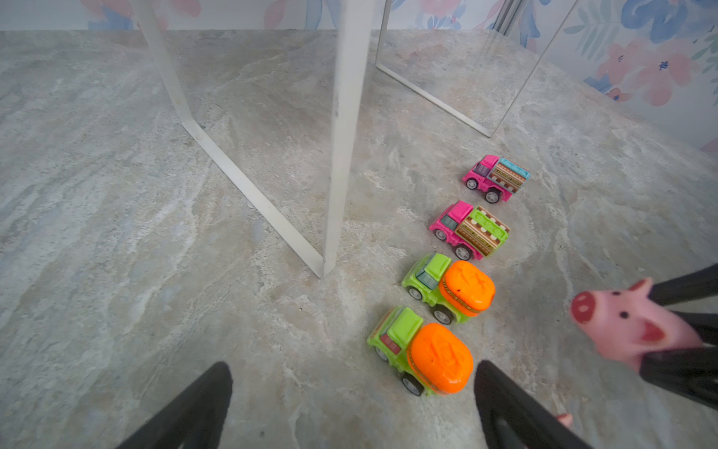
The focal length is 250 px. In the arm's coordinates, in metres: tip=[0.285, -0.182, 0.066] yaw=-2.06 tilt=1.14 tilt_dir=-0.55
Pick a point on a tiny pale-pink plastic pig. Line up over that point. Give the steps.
Tiny pale-pink plastic pig: pixel (629, 326)
Spot straight below the gripper: (336, 398)
Offset right in the picture: about 0.124 m
Offset up in the picture: about 0.018 m
Picture right, in the arm's axes = (cos(yaw), sin(yaw)) = (cos(-2.06), sin(-2.06)) = (-0.470, -0.883)
Picture up, in the arm's axes = (-sin(yaw), cos(yaw)) = (0.883, -0.470)
Move = offset right * picture right + offset up * picture up = 0.124 * (-0.470, -0.883) + 0.018 * (0.883, -0.470) = (-0.042, -0.118) m
Goal = tip + move = (0.285, -0.182) + (-0.042, -0.118) = (0.243, -0.300) m
Distance to move = sqrt((-0.042)^2 + (-0.118)^2) = 0.125 m
Lined up before moving (within 0.02 m)? 0.125 >= 0.02, so no
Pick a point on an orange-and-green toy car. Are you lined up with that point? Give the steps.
Orange-and-green toy car: pixel (427, 354)
Spot straight below the gripper: (336, 398)
Offset right in the picture: about 0.041 m
Offset up in the picture: about 0.014 m
Picture right, in the arm's axes = (cos(yaw), sin(yaw)) = (cos(-2.06), sin(-2.06)) = (-0.470, -0.883)
Picture up, in the arm's axes = (-sin(yaw), cos(yaw)) = (0.883, -0.470)
Move = offset right * picture right + offset up * picture up = 0.041 * (-0.470, -0.883) + 0.014 * (0.883, -0.470) = (-0.007, -0.043) m
Goal = tip + move = (0.285, -0.182) + (-0.007, -0.043) = (0.278, -0.225) m
Distance to move = sqrt((-0.007)^2 + (-0.043)^2) = 0.044 m
Lined up (within 0.02 m)? 0.044 >= 0.02, so no
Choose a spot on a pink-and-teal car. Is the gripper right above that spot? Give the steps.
Pink-and-teal car: pixel (497, 176)
Spot straight below the gripper: (336, 398)
Offset right in the picture: about 0.144 m
Offset up in the picture: about 0.165 m
Picture right, in the arm's axes = (cos(yaw), sin(yaw)) = (cos(-2.06), sin(-2.06)) = (-0.470, -0.883)
Picture up, in the arm's axes = (-sin(yaw), cos(yaw)) = (0.883, -0.470)
Move = offset right * picture right + offset up * picture up = 0.144 * (-0.470, -0.883) + 0.165 * (0.883, -0.470) = (0.078, -0.205) m
Goal = tip + move = (0.285, -0.182) + (0.078, -0.205) = (0.363, -0.387) m
Distance to move = sqrt(0.078^2 + (-0.205)^2) = 0.219 m
Lined up (within 0.02 m)? 0.219 >= 0.02, so no
